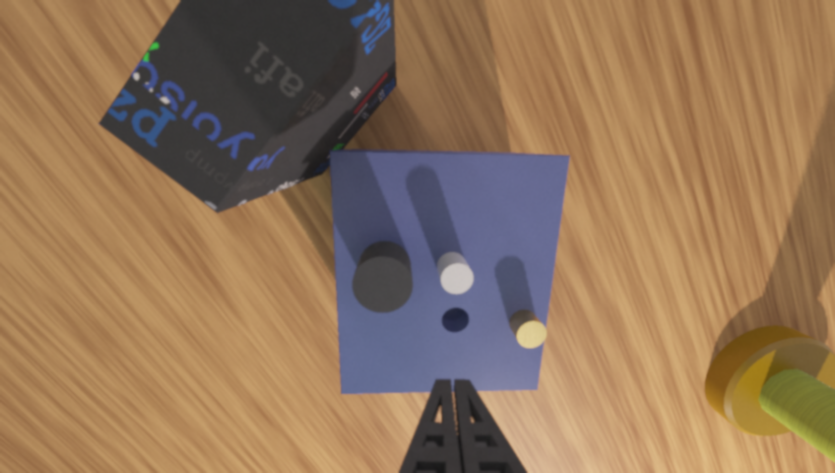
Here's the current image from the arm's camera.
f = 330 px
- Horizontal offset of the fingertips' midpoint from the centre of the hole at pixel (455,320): 17 millimeters
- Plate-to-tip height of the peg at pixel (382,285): 22 millimeters
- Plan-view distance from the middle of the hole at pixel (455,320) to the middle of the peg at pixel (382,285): 43 millimeters
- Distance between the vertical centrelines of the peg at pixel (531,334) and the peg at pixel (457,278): 46 millimeters
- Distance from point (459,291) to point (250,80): 101 millimeters
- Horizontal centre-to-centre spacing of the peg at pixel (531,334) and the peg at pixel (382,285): 72 millimeters
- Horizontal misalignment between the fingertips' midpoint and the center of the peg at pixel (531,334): 46 millimeters
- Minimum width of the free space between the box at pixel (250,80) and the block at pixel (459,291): 5 millimeters
